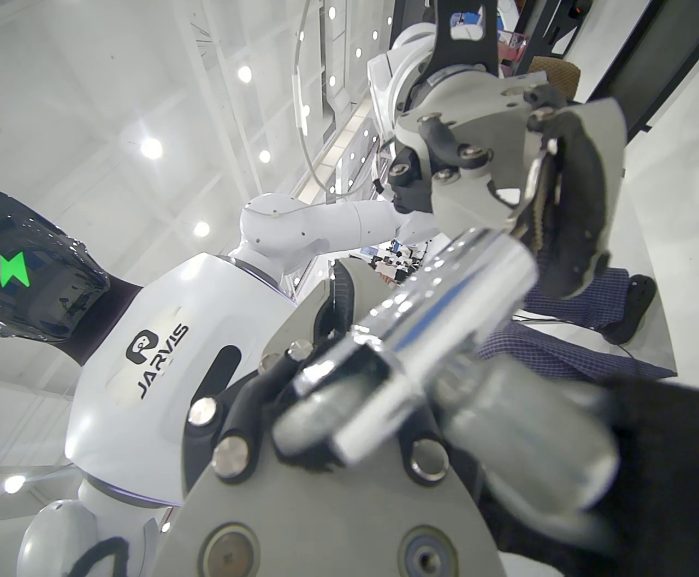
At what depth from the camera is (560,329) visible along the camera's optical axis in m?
1.05

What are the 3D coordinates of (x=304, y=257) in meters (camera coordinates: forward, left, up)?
(0.461, 0.058, 0.041)

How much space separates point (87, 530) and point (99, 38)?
4.24 m

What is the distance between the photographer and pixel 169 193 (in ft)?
12.44

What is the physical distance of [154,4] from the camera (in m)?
2.71

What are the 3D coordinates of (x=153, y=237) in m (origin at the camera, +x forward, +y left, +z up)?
(3.808, 2.682, 0.637)

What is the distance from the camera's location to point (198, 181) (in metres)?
4.09

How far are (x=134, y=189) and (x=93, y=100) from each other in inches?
41.47

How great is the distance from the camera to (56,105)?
2401 mm

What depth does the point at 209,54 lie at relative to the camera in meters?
3.53

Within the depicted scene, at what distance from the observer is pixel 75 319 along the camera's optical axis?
1.089 ft

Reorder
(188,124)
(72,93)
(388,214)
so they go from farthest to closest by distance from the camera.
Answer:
(188,124)
(72,93)
(388,214)

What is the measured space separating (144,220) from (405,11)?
4157 mm

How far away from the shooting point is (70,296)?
1.081 ft

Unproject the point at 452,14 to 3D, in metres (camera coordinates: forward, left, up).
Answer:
(0.126, -0.062, 0.142)

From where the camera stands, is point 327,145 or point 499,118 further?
point 327,145

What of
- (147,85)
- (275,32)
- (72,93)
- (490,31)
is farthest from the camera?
(275,32)

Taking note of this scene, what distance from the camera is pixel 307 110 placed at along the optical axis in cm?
592.3

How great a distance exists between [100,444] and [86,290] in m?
0.22

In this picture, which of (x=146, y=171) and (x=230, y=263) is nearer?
(x=230, y=263)

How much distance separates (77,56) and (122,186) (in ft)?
4.63

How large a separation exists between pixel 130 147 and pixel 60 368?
3290 millimetres
